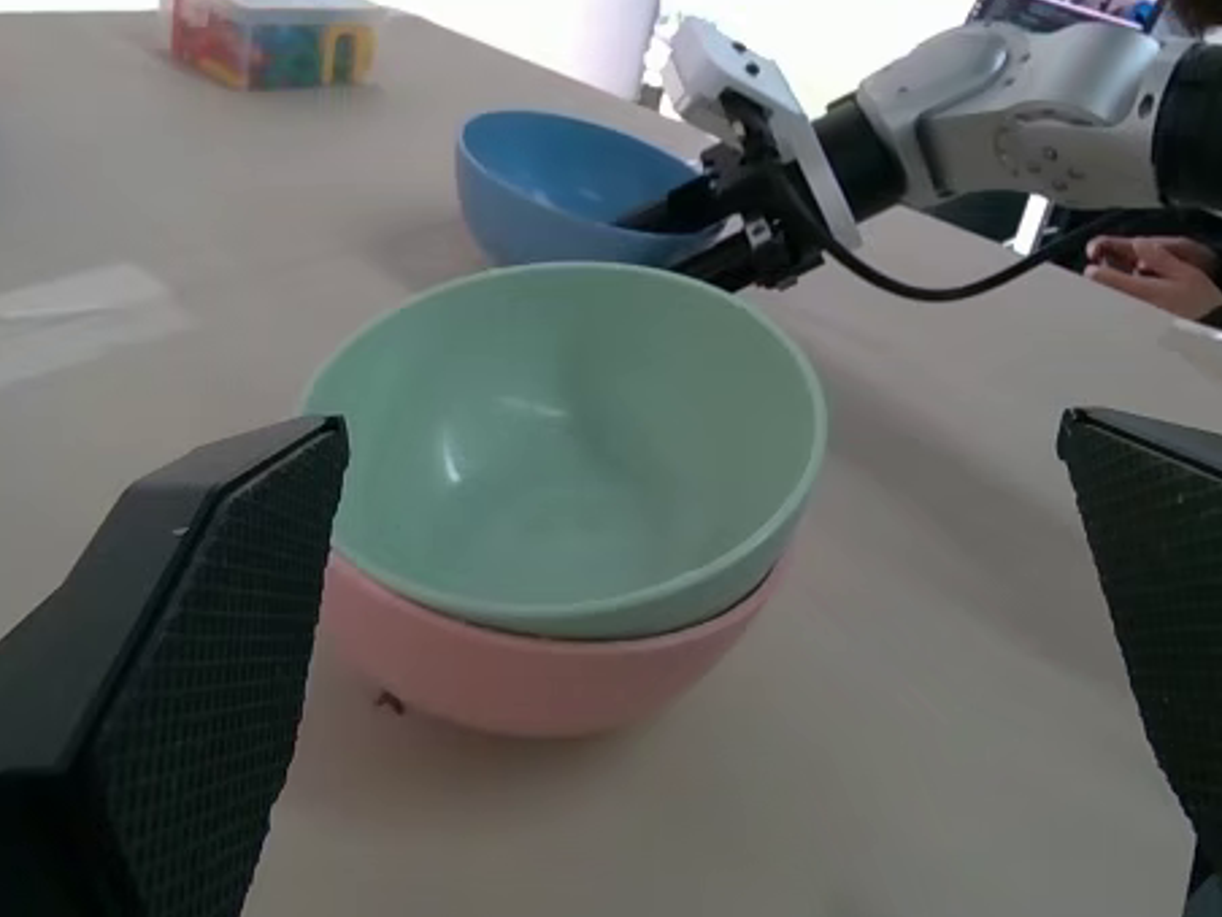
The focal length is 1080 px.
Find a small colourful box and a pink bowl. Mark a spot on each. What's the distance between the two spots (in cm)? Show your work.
Small colourful box: pixel (252, 28), depth ≈ 67.1 cm
Pink bowl: pixel (498, 683), depth ≈ 22.0 cm
Offset in the image plane ≈ 34.2 cm
Depth offset = 67.1 - 22.0 = 45.1 cm
Straight-line distance = sqrt(offset in the image plane^2 + depth offset^2) = sqrt(34.2^2 + 45.1^2) = 56.6 cm
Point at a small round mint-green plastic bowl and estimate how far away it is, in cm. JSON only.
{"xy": [590, 444], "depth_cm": 31.8}
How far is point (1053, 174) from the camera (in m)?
0.408
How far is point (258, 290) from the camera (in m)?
0.450
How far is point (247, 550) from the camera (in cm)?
7.6
